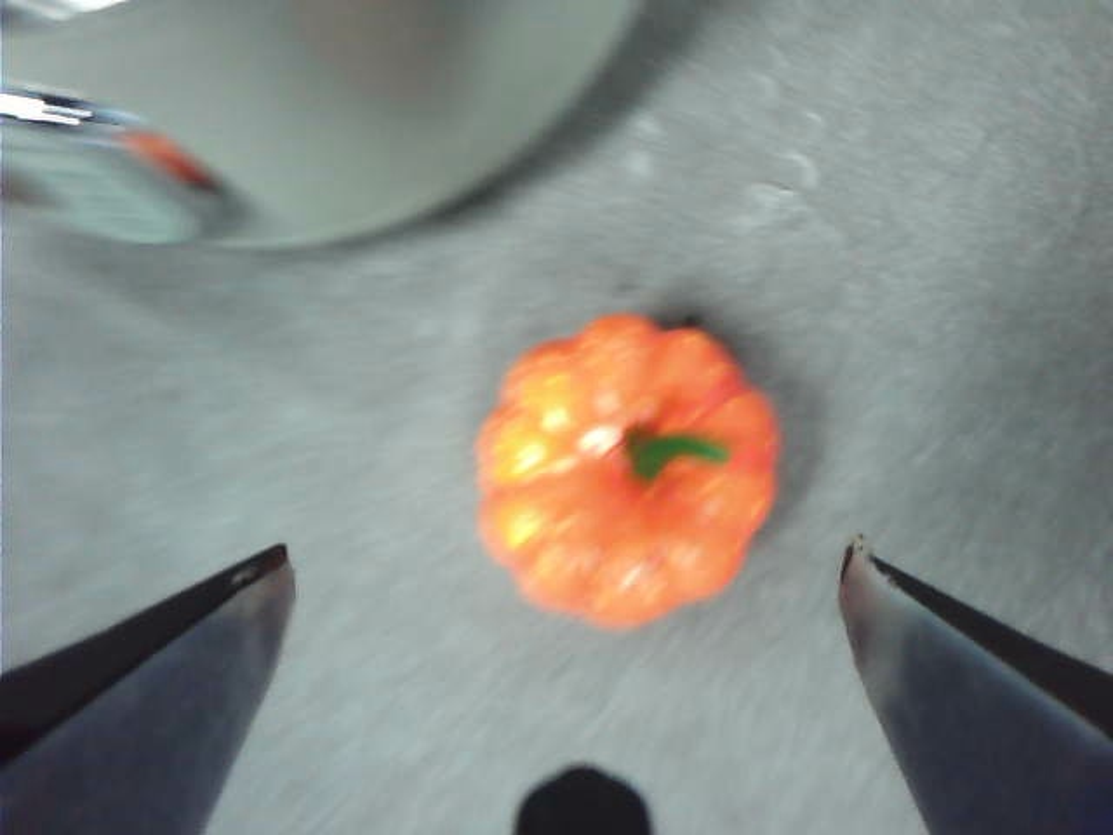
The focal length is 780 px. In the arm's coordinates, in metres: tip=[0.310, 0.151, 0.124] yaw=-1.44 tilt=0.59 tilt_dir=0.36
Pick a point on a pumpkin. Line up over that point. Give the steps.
Pumpkin: pixel (626, 467)
Going straight down, the gripper lands at: (602, 569)
Gap right in the picture ≈ 0.006 m
Gap up in the picture ≈ 0.024 m
Picture right, in the arm's axes = (cos(yaw), sin(yaw)) = (cos(-1.44), sin(-1.44)) = (0.130, -0.991)
Picture up, in the arm's axes = (-sin(yaw), cos(yaw)) = (0.991, 0.130)
Move = gap right * picture right + gap up * picture up = 0.006 * (0.130, -0.991) + 0.024 * (0.991, 0.130) = (0.025, -0.003) m
Target = tip + move = (0.310, 0.151) + (0.025, -0.003) = (0.335, 0.148) m
Length of the move = sqrt(0.025^2 + (-0.003)^2) = 0.025 m
Lined up before moving (within 0.02 m)? 0.025 >= 0.02, so no
